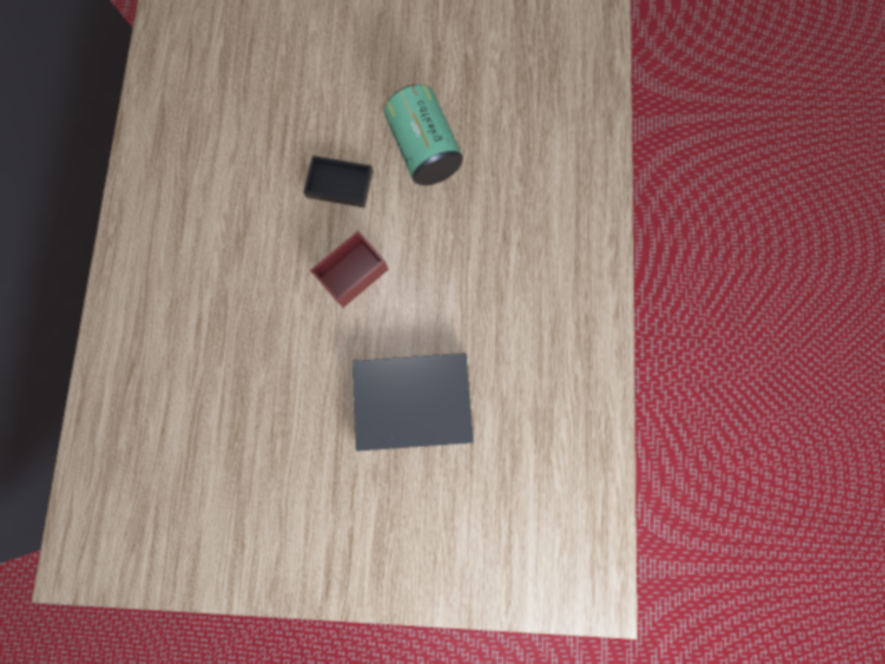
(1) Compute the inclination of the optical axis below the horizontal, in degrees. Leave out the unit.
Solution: 81
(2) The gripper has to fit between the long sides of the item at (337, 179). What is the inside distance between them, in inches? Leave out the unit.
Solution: 1.9
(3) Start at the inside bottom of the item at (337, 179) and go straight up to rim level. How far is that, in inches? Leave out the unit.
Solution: 0.5
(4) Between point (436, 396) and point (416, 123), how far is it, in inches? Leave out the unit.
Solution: 13.7
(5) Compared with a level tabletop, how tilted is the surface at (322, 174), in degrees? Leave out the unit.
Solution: 1
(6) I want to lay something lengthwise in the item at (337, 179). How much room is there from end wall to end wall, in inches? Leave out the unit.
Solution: 3.0
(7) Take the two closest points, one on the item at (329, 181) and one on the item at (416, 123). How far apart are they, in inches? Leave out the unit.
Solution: 1.7
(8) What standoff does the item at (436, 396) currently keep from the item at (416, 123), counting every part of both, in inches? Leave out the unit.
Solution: 9.2
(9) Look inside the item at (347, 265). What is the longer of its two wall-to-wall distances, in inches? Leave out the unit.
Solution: 2.9
